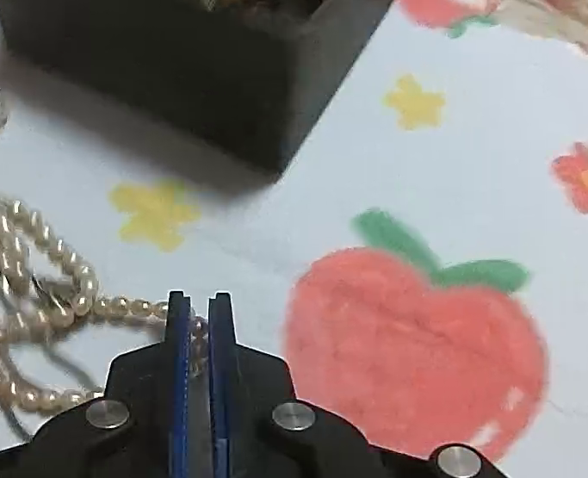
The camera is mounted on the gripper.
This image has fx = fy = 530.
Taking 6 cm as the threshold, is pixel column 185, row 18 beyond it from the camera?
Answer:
Yes.
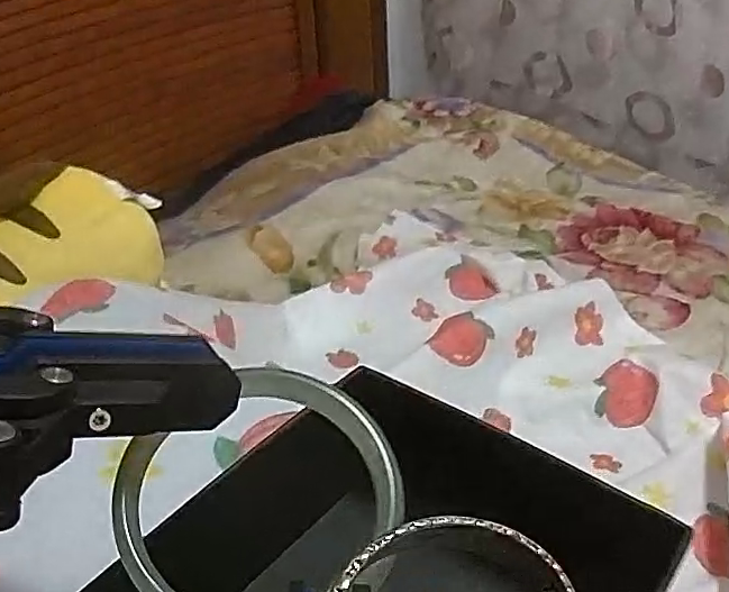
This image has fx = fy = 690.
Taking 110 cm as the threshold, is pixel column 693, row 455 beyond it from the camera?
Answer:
No.
